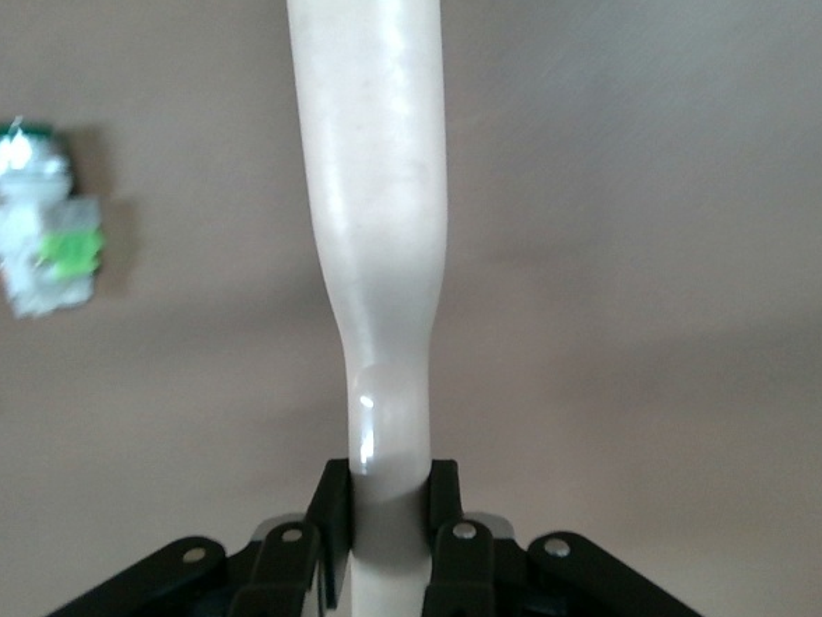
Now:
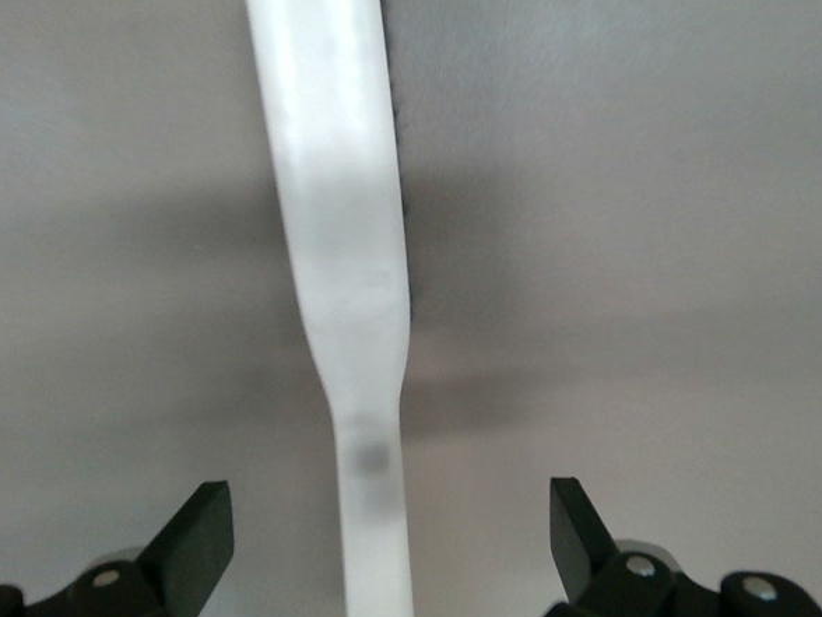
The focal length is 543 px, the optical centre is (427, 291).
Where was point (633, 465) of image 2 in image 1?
out of view
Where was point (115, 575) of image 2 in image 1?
on the gripper
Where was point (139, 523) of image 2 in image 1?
[732, 427]
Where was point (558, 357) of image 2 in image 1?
out of view
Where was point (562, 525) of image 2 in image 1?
on the gripper
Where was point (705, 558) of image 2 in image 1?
out of view
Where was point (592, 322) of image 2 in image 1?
out of view
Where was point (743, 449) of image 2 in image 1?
out of view
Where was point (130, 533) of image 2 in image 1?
[719, 441]
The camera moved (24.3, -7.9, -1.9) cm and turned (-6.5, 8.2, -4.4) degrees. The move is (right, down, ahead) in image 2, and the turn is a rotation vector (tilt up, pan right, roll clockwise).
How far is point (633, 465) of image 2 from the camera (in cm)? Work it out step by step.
In image 1: out of view, so can't triangulate
Depth ≈ 25.8 cm
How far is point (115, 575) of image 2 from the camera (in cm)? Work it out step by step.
In image 1: it moves with the camera, so can't triangulate
Depth ≈ 10.4 cm
